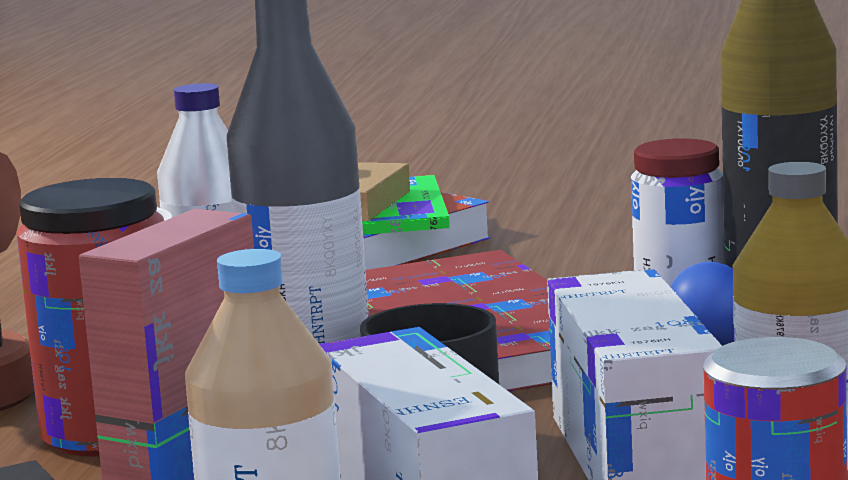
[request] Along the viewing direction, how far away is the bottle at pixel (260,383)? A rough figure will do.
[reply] 96 cm
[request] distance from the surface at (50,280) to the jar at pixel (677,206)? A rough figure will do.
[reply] 43 cm
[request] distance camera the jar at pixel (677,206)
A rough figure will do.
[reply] 140 cm
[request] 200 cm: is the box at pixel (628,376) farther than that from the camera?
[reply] No
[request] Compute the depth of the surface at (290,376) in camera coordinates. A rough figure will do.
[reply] 96 cm
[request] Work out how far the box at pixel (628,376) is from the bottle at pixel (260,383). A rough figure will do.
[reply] 22 cm
